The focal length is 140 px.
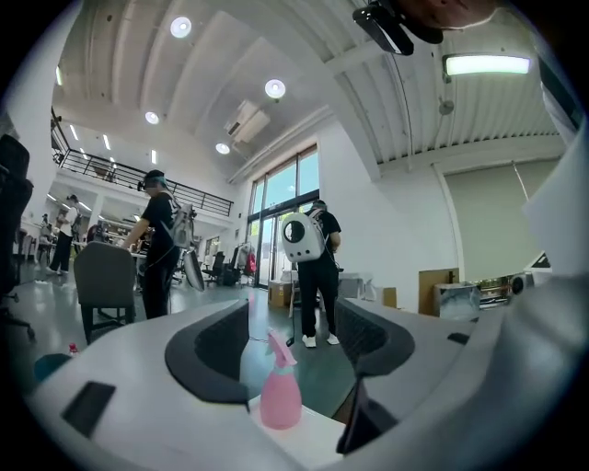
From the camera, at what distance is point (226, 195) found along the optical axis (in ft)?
19.222

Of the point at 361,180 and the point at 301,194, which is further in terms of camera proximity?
the point at 301,194

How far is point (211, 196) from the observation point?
5316mm

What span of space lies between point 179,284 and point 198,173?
4.324 meters

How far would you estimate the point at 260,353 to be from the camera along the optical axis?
0.997 metres

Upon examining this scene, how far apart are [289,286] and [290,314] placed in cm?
64.4

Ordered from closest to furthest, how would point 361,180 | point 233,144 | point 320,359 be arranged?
point 320,359 → point 361,180 → point 233,144

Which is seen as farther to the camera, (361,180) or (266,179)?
(266,179)

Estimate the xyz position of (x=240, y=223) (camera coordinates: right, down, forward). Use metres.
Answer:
(-2.072, -0.424, 5.247)

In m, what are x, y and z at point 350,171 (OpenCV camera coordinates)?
(1.202, -1.323, 2.677)

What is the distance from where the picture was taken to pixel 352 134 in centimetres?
146.1

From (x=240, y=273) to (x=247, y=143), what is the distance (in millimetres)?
5016

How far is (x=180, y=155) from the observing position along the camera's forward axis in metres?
4.180

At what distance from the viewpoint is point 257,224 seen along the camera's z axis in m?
5.029

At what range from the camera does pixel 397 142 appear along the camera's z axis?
164.6 centimetres

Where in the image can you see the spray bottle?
[279,393]

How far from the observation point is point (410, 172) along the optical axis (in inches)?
72.44

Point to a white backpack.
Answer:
[301,240]

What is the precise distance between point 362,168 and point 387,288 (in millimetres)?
2273
